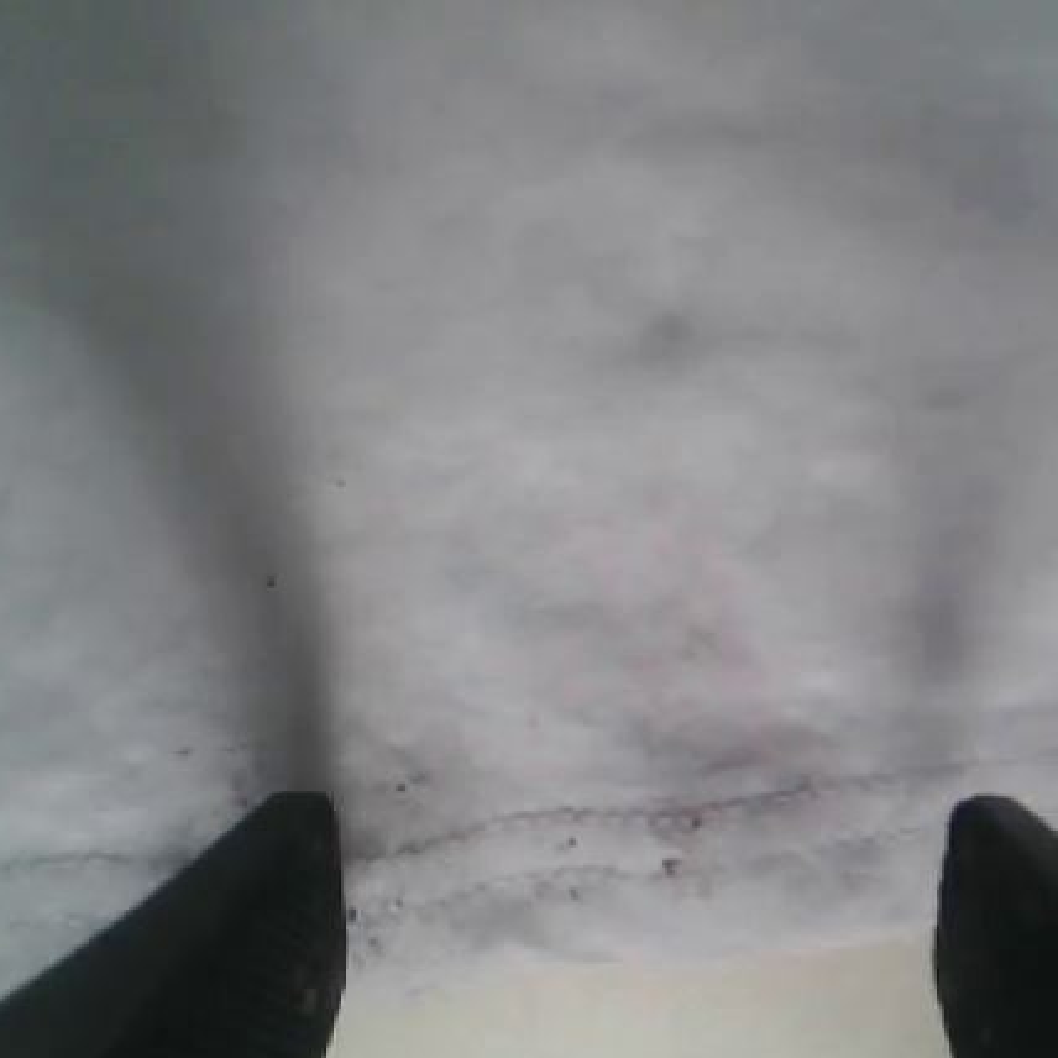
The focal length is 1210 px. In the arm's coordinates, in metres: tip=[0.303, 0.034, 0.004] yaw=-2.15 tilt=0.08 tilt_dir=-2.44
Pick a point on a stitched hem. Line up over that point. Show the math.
Stitched hem: pixel (668, 816)
Spot straight below the gripper: (618, 765)
Gap right in the picture: about 0.006 m
Gap up in the picture: about -0.008 m
Picture right, in the arm's axes = (cos(yaw), sin(yaw)) = (cos(-2.15), sin(-2.15)) = (-0.547, -0.837)
Picture up, in the arm's axes = (-sin(yaw), cos(yaw)) = (0.837, -0.547)
Move = gap right * picture right + gap up * picture up = 0.006 * (-0.547, -0.837) + (-0.008) * (0.837, -0.547) = (-0.010, -0.001) m
Goal = tip + move = (0.303, 0.034) + (-0.010, -0.001) = (0.293, 0.033) m
Distance to move = sqrt((-0.010)^2 + (-0.001)^2) = 0.010 m
Lined up before the move (within 0.02 m)? 0.010 < 0.02, so yes
